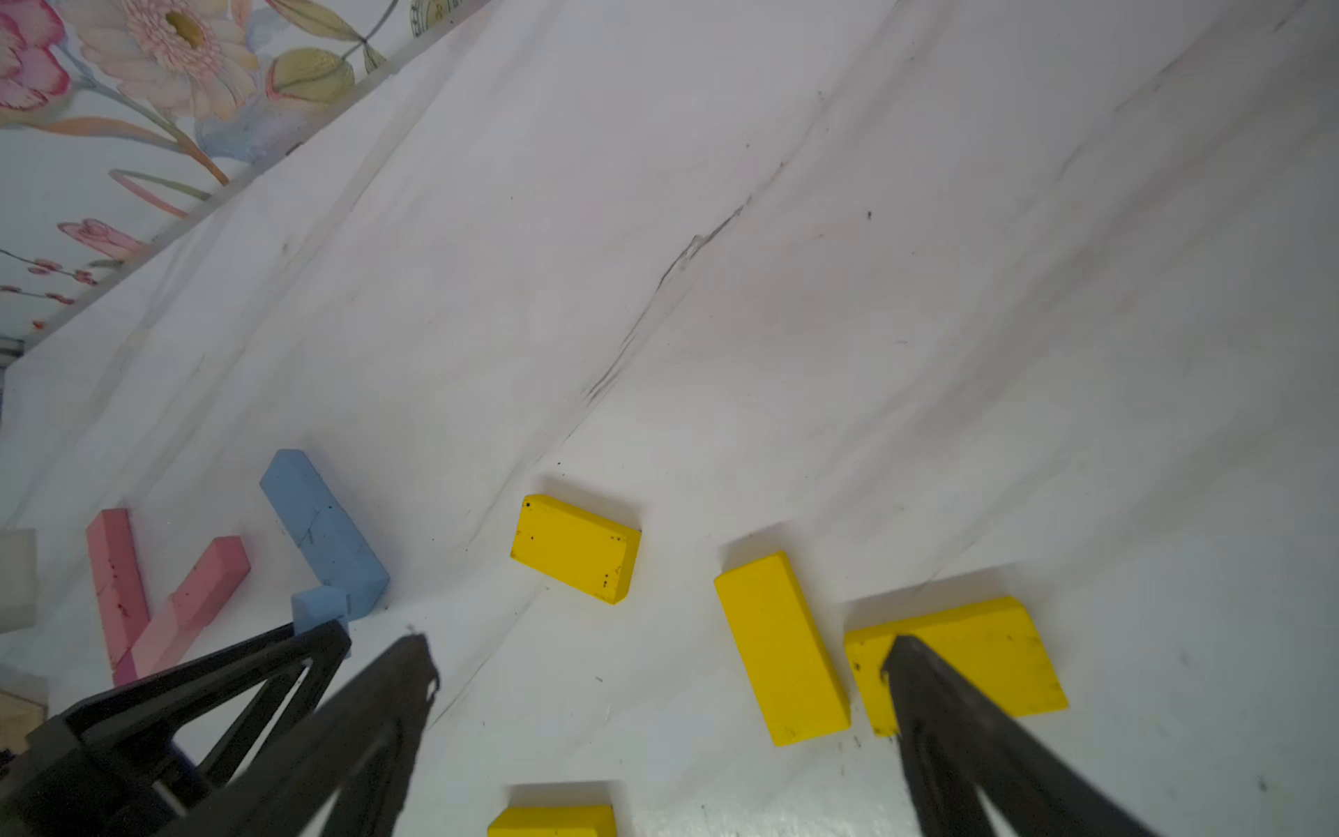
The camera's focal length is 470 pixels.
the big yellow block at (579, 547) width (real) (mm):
33
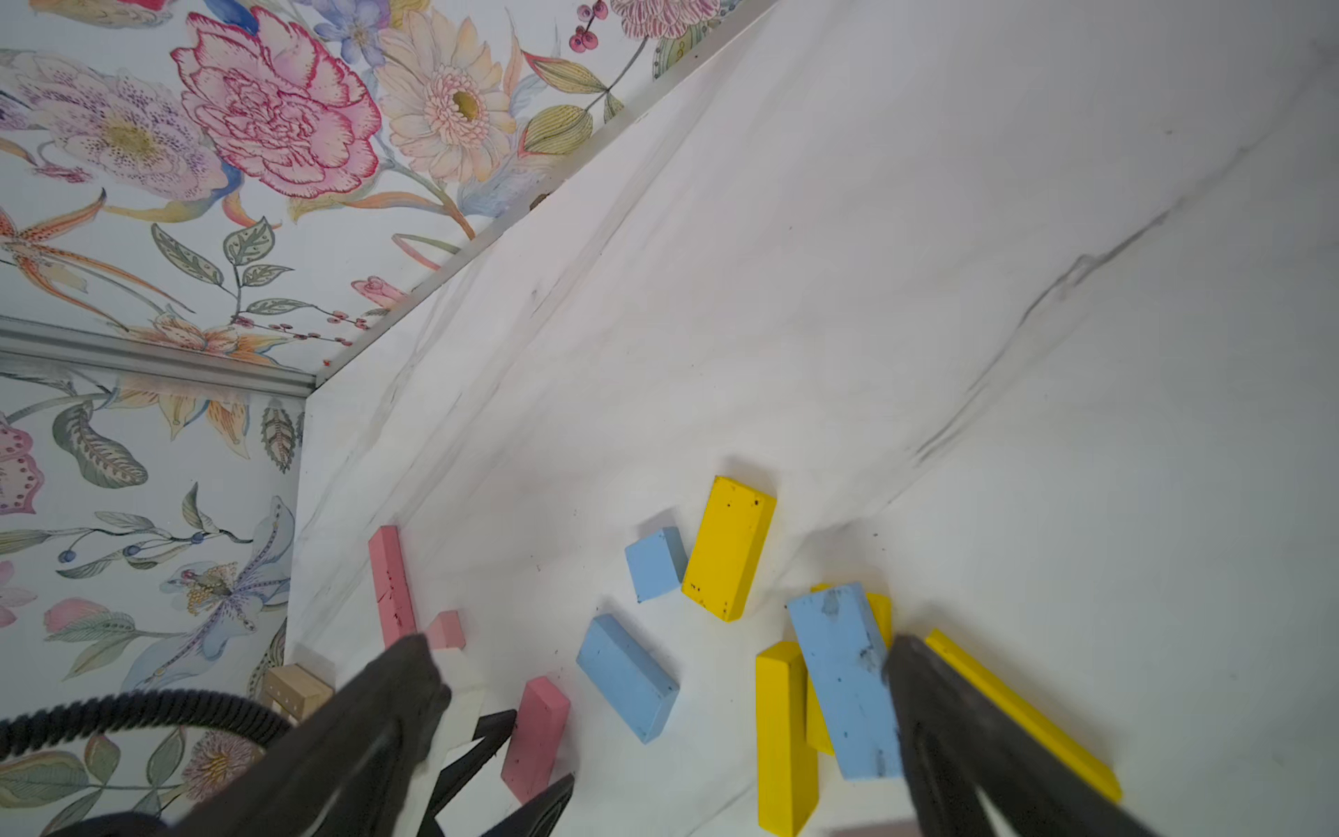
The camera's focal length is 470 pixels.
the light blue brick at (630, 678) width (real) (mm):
34
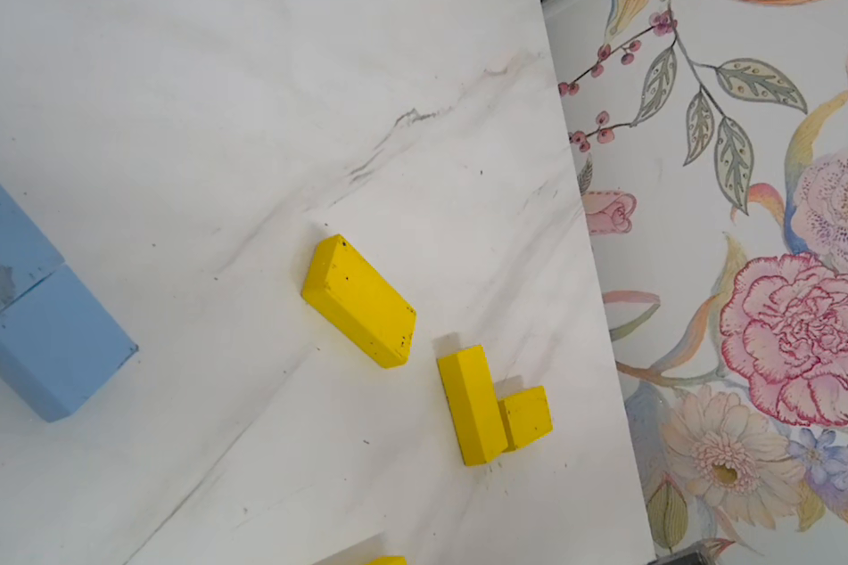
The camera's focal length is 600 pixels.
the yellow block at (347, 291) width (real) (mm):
32
